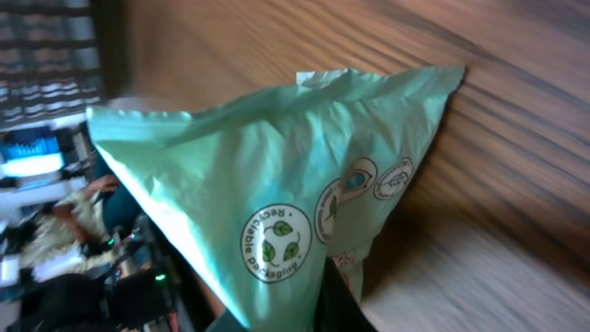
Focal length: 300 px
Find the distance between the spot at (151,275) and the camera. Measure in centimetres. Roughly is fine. 36cm
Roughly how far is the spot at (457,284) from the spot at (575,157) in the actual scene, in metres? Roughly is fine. 0.05m
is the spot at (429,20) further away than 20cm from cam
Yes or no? No
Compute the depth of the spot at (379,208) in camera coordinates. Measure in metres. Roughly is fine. 0.10m
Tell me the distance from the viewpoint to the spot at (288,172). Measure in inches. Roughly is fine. 3in
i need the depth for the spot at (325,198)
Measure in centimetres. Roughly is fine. 7cm
